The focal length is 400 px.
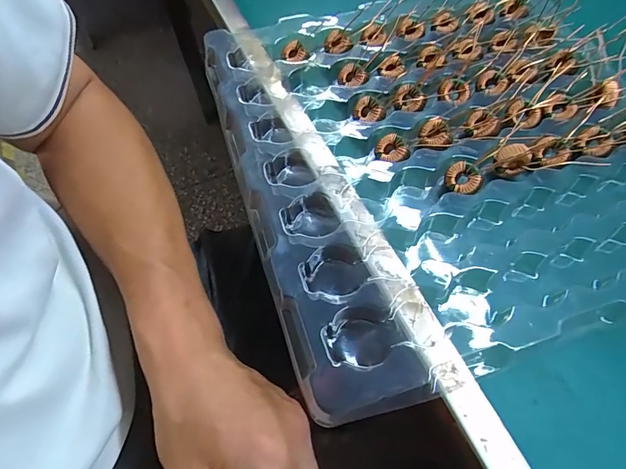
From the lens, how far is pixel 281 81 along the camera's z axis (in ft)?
1.03

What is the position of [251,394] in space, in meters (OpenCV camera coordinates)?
(-0.034, 0.089, 0.221)

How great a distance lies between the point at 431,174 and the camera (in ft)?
0.83

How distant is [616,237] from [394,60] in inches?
7.51

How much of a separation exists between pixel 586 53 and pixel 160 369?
366 millimetres

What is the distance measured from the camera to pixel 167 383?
222 mm

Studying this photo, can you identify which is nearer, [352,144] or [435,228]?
[435,228]

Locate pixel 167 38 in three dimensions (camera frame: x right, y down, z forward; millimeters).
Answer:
(-510, -688, 1398)

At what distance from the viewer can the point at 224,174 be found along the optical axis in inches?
47.71

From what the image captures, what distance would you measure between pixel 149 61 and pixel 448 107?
144.2cm

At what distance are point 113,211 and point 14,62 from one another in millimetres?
98

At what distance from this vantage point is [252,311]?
40.7 centimetres

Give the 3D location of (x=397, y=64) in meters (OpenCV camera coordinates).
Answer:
(0.064, -0.128, 0.302)

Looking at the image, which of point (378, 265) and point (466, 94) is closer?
point (378, 265)

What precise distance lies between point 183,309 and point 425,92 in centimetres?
22.1

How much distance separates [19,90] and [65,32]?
0.178 feet

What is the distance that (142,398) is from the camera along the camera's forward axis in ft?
0.92

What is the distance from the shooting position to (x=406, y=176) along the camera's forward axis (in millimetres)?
254

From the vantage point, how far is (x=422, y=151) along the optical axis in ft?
0.85

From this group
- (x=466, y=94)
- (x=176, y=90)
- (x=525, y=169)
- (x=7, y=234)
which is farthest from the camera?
(x=176, y=90)

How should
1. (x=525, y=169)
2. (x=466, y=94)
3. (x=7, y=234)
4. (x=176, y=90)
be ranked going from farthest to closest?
(x=176, y=90), (x=466, y=94), (x=525, y=169), (x=7, y=234)

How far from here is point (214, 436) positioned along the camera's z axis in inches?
7.93

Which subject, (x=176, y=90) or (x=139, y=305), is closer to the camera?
(x=139, y=305)
